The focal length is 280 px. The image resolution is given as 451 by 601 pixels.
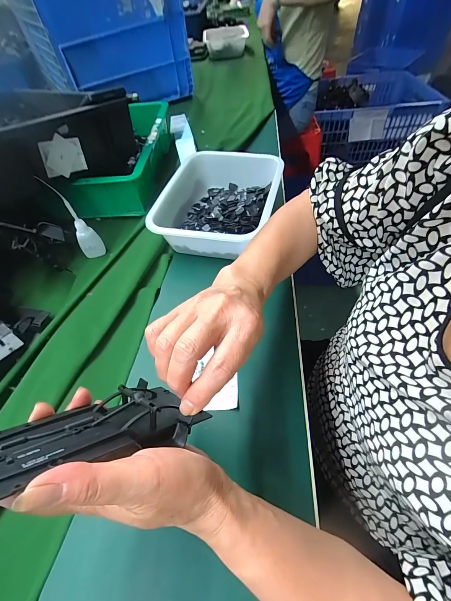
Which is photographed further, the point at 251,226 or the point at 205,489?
the point at 251,226

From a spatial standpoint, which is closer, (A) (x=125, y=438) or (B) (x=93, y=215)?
(A) (x=125, y=438)

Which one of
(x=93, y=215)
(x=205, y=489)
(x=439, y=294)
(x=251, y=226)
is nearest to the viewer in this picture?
(x=205, y=489)

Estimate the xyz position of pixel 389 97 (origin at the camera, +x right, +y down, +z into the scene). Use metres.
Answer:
(1.049, -1.289, 1.924)

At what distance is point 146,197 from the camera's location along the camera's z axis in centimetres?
54.6

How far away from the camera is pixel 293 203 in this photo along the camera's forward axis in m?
0.356

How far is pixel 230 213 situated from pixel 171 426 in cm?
37.8

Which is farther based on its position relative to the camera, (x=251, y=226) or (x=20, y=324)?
(x=251, y=226)

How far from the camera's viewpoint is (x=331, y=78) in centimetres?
200.5

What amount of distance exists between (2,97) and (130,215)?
0.393 m

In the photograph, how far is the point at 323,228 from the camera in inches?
13.31

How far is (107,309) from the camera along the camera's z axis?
0.390 m

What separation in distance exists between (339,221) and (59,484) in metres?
0.335

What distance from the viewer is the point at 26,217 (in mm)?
455

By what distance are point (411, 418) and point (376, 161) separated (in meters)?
0.248

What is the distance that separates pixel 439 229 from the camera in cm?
23.1

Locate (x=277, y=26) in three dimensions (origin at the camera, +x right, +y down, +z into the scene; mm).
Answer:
(179, -945, 1060)

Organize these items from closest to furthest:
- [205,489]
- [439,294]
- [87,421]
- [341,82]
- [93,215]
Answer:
[205,489] → [87,421] → [439,294] → [93,215] → [341,82]

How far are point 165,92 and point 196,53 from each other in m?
0.511

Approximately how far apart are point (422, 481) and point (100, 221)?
1.947ft

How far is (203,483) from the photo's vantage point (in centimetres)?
16.2

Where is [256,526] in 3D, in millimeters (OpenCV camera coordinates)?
(20, 149, 172)

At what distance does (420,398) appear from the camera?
20.8 centimetres
